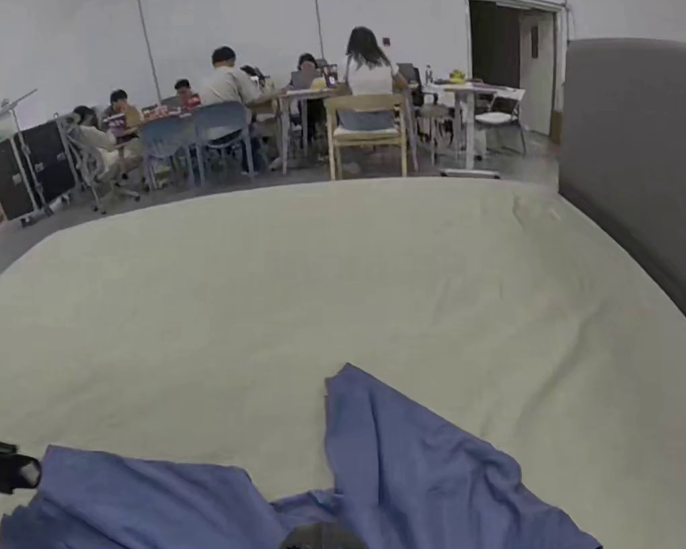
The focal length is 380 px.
(1) Say how far point (140, 114) is from point (536, 111). (Unit: metres) Round it.
Solution: 5.8
(2) Say how far point (200, 40) is from point (590, 304). (Unit: metres) Round it.
Solution: 6.2
(3) Say how far point (67, 161) is from point (357, 458). (Unit: metres) Round it.
Solution: 6.2
(4) Is point (357, 458) farther from the camera than point (67, 161)? True or false?
Solution: False.
(5) is point (203, 367) further away than 0.2m from cam
True or false?
Solution: True.
(6) point (590, 304) or point (200, 40) nearer to camera
Solution: point (590, 304)
(7) Point (140, 114) or point (536, 111): which one is farther away from the camera?
Solution: point (536, 111)
